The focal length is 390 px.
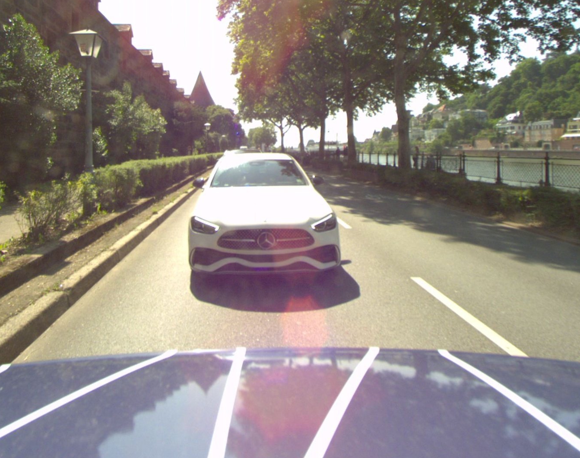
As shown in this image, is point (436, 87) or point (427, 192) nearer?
point (427, 192)

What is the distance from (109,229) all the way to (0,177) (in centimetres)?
567

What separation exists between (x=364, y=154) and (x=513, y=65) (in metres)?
19.1

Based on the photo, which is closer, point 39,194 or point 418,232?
point 418,232

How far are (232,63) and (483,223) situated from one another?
38.2m

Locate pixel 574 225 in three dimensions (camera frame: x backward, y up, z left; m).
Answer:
(-7.89, 0.14, -5.02)

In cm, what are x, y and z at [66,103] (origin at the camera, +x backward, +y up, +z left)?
(-1083, 374, 687)

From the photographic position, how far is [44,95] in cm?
978

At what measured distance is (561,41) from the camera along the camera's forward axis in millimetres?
18349

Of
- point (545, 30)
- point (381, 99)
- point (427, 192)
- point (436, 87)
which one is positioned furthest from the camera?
point (381, 99)

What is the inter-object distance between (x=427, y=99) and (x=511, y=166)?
18953 mm

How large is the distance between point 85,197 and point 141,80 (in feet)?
86.4

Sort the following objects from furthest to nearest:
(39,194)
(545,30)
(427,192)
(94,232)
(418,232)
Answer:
(545,30)
(427,192)
(39,194)
(418,232)
(94,232)

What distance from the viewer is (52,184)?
1356cm

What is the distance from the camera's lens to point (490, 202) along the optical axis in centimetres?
1020

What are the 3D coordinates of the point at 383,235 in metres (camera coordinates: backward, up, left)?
(-7.91, -0.08, -1.71)

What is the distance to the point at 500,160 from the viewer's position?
53.7ft

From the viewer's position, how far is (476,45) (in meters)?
23.8

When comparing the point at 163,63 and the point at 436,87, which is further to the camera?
the point at 163,63

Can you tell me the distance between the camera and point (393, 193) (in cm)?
1543

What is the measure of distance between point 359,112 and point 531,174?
43.6m

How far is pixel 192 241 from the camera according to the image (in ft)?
14.6

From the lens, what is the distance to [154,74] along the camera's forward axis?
32709 millimetres
